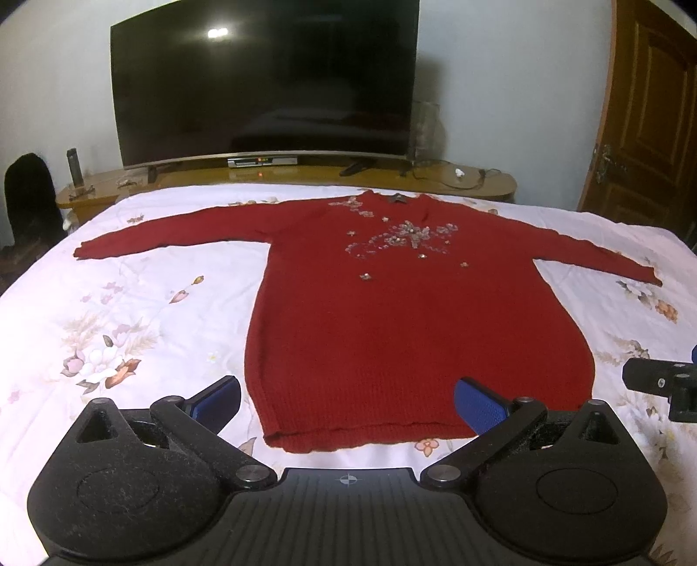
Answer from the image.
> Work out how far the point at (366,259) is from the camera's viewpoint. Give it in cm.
Approx. 47.7 cm
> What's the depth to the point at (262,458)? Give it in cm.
Approx. 23.8 cm
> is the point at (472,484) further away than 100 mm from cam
No
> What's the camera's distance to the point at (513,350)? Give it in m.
Approx. 0.343 m
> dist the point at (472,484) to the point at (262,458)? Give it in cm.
Approx. 22.1 cm
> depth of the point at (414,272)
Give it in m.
Approx. 0.457 m
